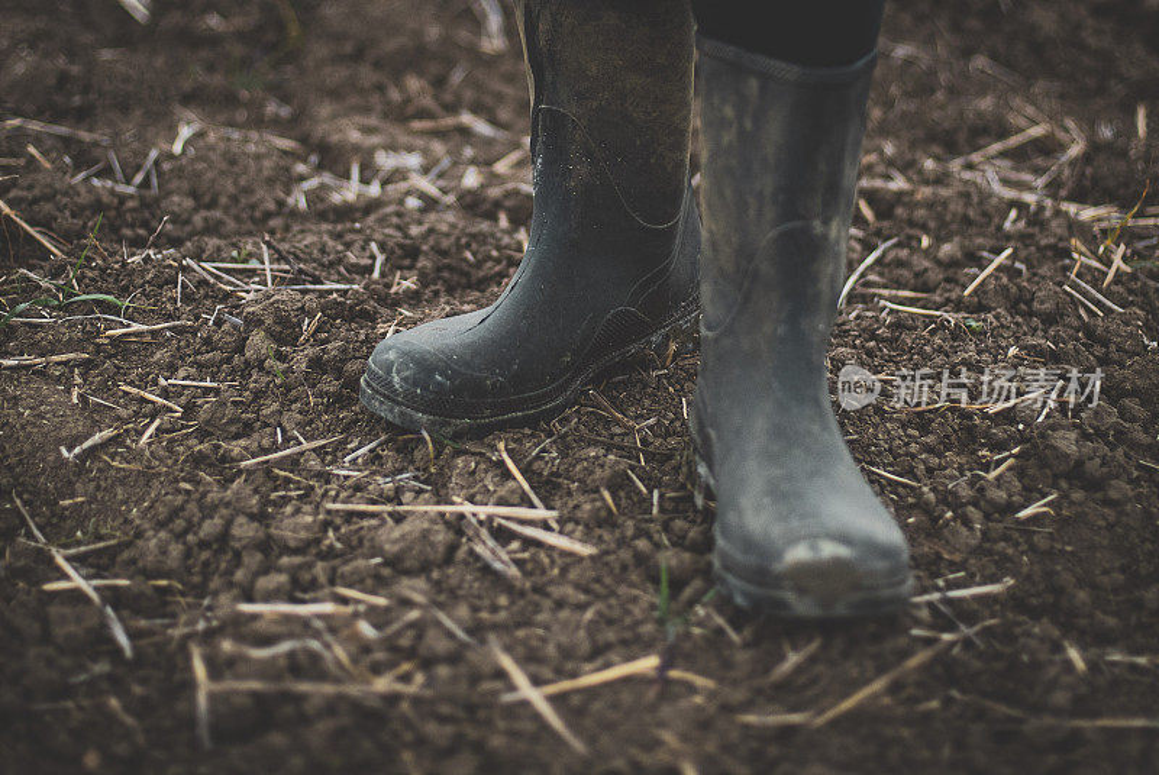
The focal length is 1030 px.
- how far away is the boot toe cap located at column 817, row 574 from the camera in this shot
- 59.0 centimeters.
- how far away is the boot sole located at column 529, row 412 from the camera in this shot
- 77.8 centimeters.
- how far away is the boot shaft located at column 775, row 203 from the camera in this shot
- 61.7 centimeters.
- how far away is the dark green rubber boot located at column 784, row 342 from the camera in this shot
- 64.5 centimeters.
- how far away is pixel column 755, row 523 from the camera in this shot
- 61.7 centimeters.
